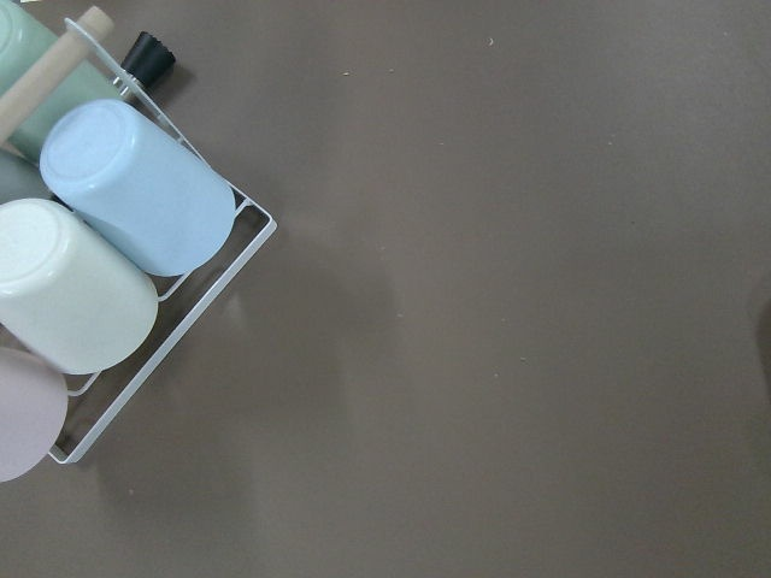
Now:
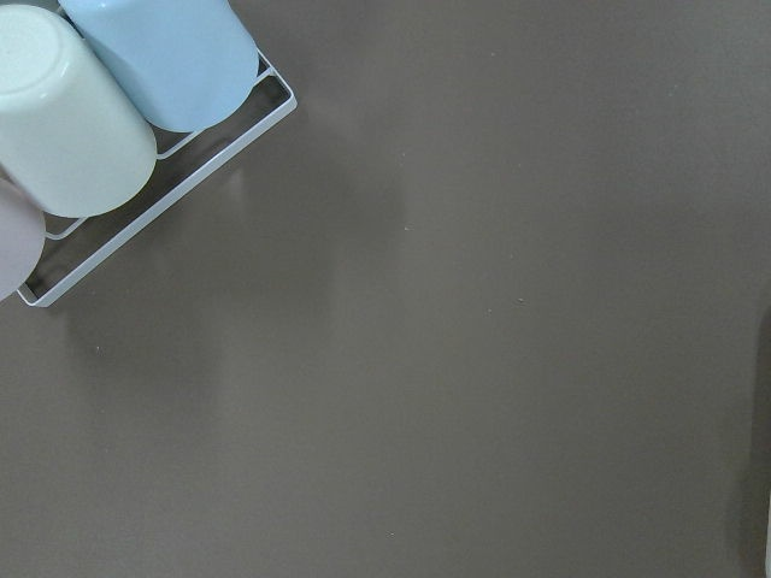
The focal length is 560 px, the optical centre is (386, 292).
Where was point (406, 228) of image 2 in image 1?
[399, 314]
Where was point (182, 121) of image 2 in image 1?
[176, 265]
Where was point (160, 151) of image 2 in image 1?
[161, 294]
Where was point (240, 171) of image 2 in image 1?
[236, 295]
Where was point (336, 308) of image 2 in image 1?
[349, 404]
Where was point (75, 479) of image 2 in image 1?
out of view
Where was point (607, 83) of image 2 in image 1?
[551, 145]
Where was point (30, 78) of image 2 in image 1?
[37, 261]
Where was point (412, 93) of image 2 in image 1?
[378, 192]
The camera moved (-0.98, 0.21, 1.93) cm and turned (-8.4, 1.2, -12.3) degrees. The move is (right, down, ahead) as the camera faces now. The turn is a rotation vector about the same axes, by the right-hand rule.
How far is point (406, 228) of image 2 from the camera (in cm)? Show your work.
In image 1: (399, 314)
Lens distortion: small
Without the rotation = (399, 314) rotated by (8.4, -1.2, 12.3) degrees = (391, 233)
Shift in x = 391 - 406 = -15 px
Pixels from centre = 391 - 386 = 5 px
Depth = (focal length * move right - pixels from centre * move ahead) / shift = (560 * (-0.98) - 5 * 1.93) / (-15) = (-548.8 - 9.65) / (-15) = -558.45 / (-15) = 37.2 cm
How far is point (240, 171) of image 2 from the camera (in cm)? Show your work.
In image 1: (236, 295)
Lens distortion: small
Without the rotation = (236, 295) rotated by (8.4, -1.2, 12.3) degrees = (233, 179)
Shift in y = 179 - 171 = 8 px, too small to triangulate
Estimated depth: about 38.7 cm
